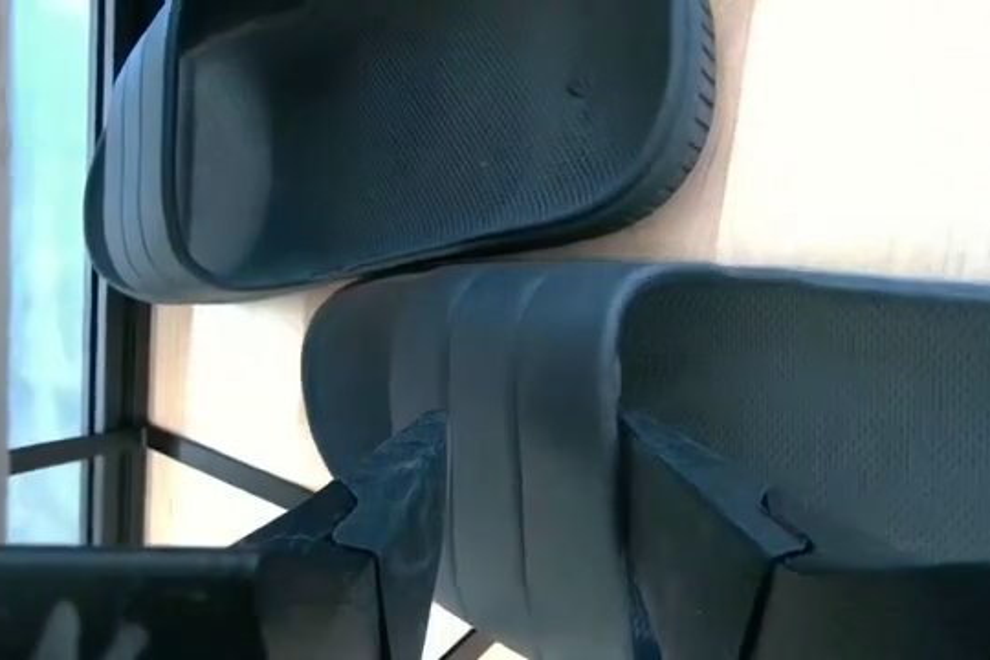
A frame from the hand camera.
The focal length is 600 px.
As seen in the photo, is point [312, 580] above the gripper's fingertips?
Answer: no
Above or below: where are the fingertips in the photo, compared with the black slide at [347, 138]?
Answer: below
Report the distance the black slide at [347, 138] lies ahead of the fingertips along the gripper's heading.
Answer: about 9.7 centimeters
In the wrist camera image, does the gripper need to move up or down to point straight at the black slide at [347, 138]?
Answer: up
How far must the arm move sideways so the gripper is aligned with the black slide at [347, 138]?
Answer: 5.2 centimeters to the left
